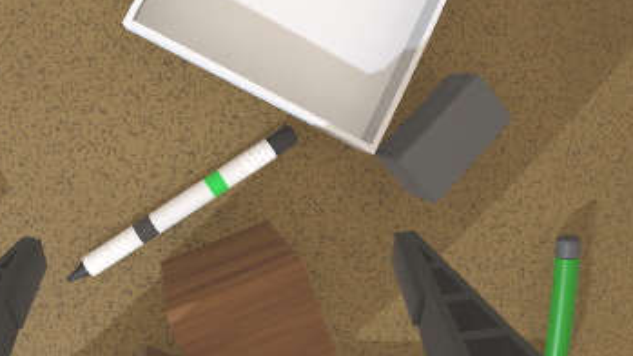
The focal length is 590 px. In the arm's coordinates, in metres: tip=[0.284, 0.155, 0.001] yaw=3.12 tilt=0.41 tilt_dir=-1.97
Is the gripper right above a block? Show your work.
Block: pixel (247, 320)
Spot straight below the gripper: (192, 191)
Gap right in the image ≈ 0.015 m
Gap up in the image ≈ -0.039 m
Image right, in the arm's axes = (cos(yaw), sin(yaw)) = (cos(3.12), sin(3.12)) = (-1.000, 0.022)
Image up, in the arm's axes = (-sin(yaw), cos(yaw)) = (-0.022, -1.000)
Move = gap right * image right + gap up * image up = 0.015 * (-1.000, 0.022) + (-0.039) * (-0.022, -1.000) = (-0.014, 0.039) m
Goal = tip + move = (0.284, 0.155) + (-0.014, 0.039) = (0.270, 0.194) m
Distance to move = sqrt((-0.014)^2 + 0.039^2) = 0.041 m
Lined up (within 0.02 m)? 0.041 >= 0.02, so no
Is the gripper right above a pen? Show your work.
Pen: pixel (185, 204)
Spot straight below the gripper: (192, 191)
Gap right in the image ≈ -0.003 m
Gap up in the image ≈ -0.005 m
Image right, in the arm's axes = (cos(yaw), sin(yaw)) = (cos(3.12), sin(3.12)) = (-1.000, 0.022)
Image up, in the arm's axes = (-sin(yaw), cos(yaw)) = (-0.022, -1.000)
Move = gap right * image right + gap up * image up = -0.003 * (-1.000, 0.022) + (-0.005) * (-0.022, -1.000) = (0.003, 0.005) m
Goal = tip + move = (0.284, 0.155) + (0.003, 0.005) = (0.287, 0.160) m
Distance to move = sqrt(0.003^2 + 0.005^2) = 0.006 m
Lined up (within 0.02 m)? 0.006 < 0.02, so yes
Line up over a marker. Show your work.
Marker: pixel (563, 300)
Spot straight below the gripper: (192, 191)
Gap right in the image ≈ 0.201 m
Gap up in the image ≈ -0.076 m
Image right, in the arm's axes = (cos(yaw), sin(yaw)) = (cos(3.12), sin(3.12)) = (-1.000, 0.022)
Image up, in the arm's axes = (-sin(yaw), cos(yaw)) = (-0.022, -1.000)
Move = gap right * image right + gap up * image up = 0.201 * (-1.000, 0.022) + (-0.076) * (-0.022, -1.000) = (-0.199, 0.080) m
Goal = tip + move = (0.284, 0.155) + (-0.199, 0.080) = (0.085, 0.235) m
Distance to move = sqrt((-0.199)^2 + 0.080^2) = 0.214 m
Lined up before the move (within 0.02 m)? 0.214 >= 0.02, so no
